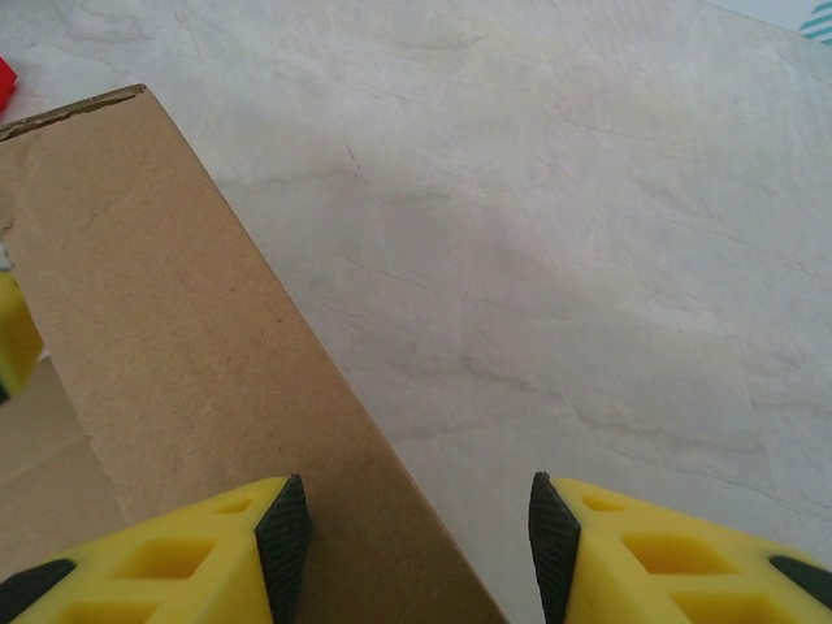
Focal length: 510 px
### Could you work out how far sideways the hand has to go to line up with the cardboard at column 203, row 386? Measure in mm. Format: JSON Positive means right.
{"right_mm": -45}

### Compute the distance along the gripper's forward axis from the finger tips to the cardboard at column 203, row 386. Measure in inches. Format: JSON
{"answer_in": 0.8}

